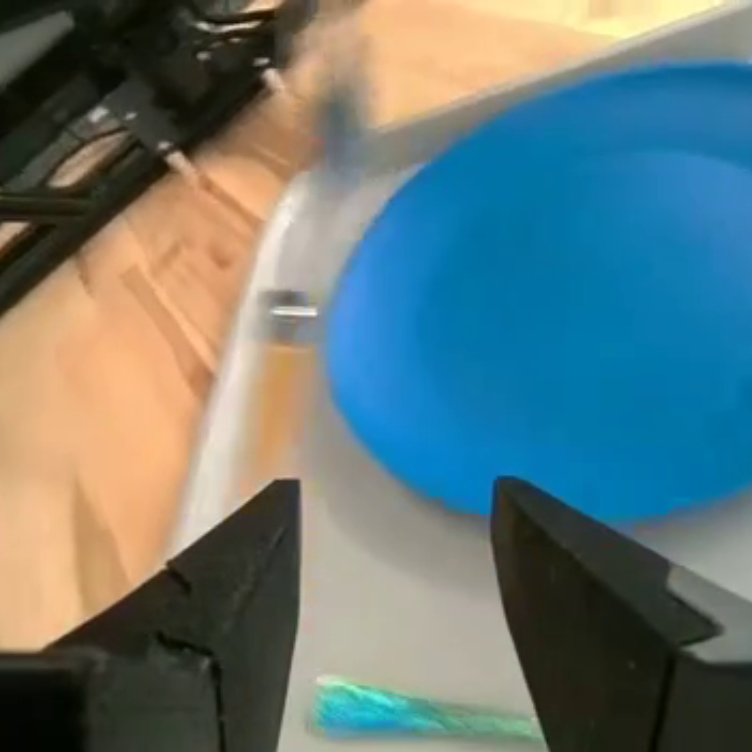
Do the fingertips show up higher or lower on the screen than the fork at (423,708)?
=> Higher
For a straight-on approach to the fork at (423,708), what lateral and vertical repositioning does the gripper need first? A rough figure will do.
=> Right 2 centimeters / down 13 centimeters
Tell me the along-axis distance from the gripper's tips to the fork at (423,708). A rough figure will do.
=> About 9 centimeters
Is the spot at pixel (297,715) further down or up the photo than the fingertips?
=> Down
